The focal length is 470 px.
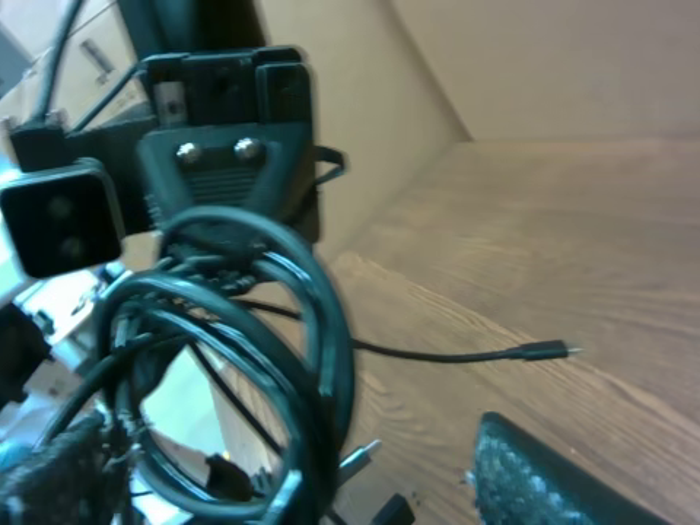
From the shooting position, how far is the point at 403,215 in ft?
3.412

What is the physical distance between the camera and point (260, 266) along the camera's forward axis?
0.122m

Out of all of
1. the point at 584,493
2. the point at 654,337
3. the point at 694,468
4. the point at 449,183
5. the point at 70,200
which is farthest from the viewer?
the point at 449,183

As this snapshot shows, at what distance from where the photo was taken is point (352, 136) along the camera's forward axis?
1.052 m

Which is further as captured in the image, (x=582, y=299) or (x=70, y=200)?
(x=582, y=299)

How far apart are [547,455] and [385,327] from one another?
0.700 metres

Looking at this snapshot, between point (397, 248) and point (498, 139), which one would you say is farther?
point (498, 139)

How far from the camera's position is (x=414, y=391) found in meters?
0.628

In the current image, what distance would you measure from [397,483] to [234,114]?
1.561 feet

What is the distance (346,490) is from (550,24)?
0.712 metres

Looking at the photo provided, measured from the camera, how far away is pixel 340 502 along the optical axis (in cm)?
56.2

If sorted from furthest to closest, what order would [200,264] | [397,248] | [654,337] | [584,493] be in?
[397,248] → [654,337] → [200,264] → [584,493]

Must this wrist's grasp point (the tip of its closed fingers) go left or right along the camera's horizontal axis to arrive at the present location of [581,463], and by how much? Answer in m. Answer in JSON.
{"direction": "right", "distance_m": 0.214}

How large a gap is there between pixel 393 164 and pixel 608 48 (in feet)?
1.645

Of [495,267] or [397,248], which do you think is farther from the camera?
[397,248]

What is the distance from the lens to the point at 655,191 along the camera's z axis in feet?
2.100

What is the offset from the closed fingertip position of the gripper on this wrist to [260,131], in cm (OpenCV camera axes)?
(-2.5, -8.3, 7.8)

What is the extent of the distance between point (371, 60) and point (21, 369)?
0.905m

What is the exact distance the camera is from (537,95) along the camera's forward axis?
85.0 centimetres

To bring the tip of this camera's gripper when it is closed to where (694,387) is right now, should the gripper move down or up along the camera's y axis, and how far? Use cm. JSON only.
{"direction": "down", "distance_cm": 7.3}

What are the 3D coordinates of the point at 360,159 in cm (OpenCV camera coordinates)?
(2.2, -23.1, 107.2)

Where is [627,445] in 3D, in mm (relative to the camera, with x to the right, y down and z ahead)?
(238, 158, 429)

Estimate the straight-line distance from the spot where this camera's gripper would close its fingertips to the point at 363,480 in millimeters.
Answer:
524

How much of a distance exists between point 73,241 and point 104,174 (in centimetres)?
3.1

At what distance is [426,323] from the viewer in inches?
28.22

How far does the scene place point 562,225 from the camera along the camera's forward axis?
2.295 feet

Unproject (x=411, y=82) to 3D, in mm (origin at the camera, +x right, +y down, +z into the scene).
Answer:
(137, -406, 1081)
